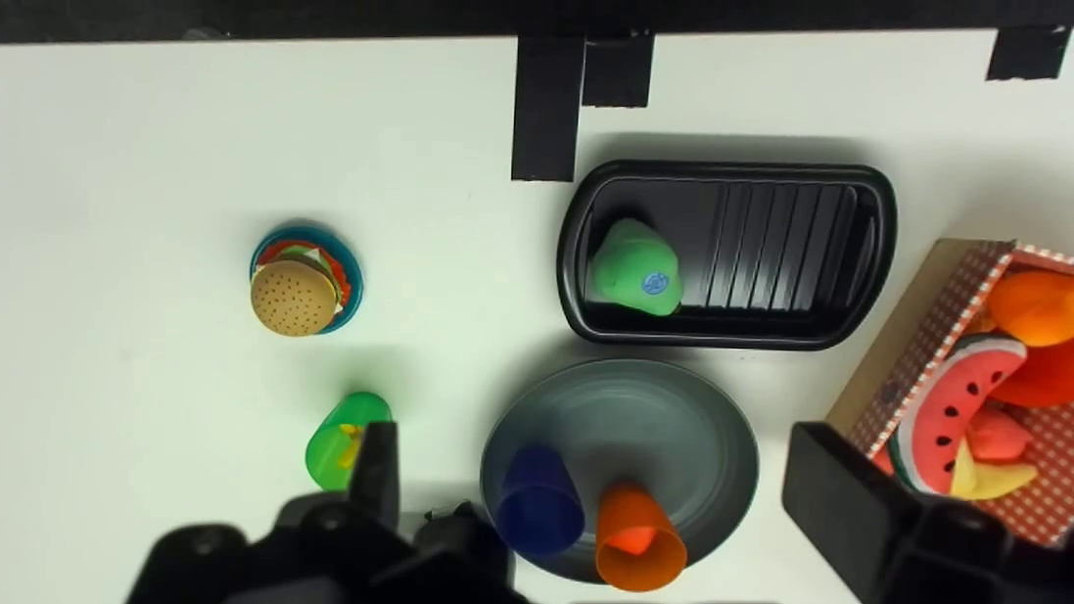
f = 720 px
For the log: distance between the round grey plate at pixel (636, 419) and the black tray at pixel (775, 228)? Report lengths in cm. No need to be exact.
21 centimeters
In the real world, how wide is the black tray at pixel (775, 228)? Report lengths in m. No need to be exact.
0.15 meters
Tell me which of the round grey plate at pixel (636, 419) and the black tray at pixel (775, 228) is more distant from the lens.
The round grey plate
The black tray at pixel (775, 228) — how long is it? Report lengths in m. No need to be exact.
0.26 meters
